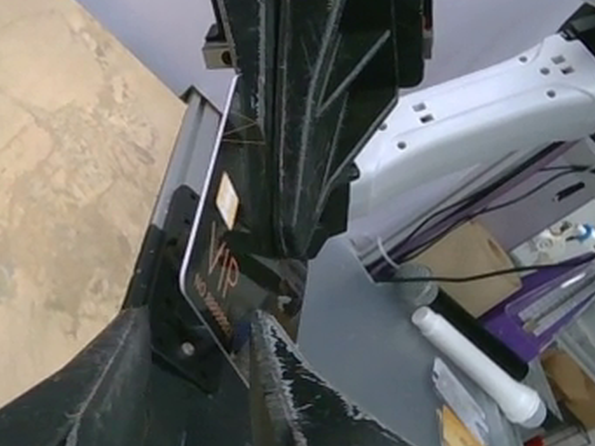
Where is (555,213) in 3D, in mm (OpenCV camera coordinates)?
(329, -13, 904)

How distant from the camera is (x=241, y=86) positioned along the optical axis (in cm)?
17.9

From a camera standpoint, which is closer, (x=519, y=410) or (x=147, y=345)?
(x=147, y=345)

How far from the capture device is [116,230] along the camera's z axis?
492 mm

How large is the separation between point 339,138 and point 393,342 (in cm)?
58.4

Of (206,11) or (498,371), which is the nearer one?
(206,11)

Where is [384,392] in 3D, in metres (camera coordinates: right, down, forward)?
(0.083, 0.164, 0.670)

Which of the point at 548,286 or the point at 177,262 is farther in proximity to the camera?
the point at 548,286

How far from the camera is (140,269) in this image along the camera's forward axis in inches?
18.99

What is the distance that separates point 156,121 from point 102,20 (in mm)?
141

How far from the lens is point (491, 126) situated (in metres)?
0.46

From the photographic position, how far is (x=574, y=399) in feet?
9.78

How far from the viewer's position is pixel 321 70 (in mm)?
183

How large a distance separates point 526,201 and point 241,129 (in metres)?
0.77

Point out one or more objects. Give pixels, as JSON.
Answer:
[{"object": "dark credit card", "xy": [220, 267]}]

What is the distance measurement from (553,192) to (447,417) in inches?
12.41

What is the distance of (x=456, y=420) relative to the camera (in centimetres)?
75.1

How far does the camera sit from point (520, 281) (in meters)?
0.96
